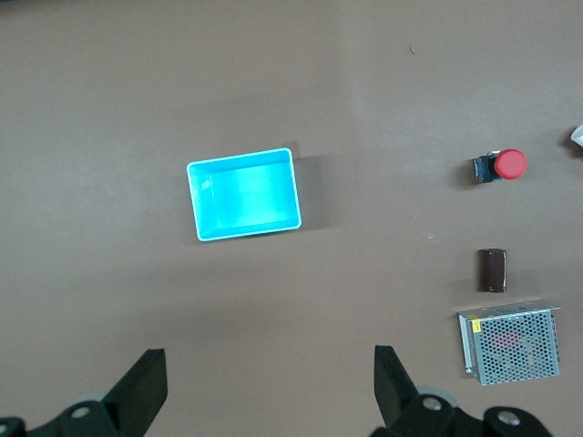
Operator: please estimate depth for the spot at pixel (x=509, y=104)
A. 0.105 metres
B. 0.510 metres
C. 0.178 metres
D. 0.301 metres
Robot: B
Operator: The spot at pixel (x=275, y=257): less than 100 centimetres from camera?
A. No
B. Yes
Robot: B
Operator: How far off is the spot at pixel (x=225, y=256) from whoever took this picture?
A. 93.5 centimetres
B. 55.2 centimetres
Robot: B
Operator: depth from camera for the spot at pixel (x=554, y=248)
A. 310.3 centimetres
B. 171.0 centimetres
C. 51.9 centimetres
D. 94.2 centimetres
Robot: C
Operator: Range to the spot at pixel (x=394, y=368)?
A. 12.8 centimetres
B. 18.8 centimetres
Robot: A
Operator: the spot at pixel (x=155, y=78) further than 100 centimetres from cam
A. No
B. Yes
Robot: A
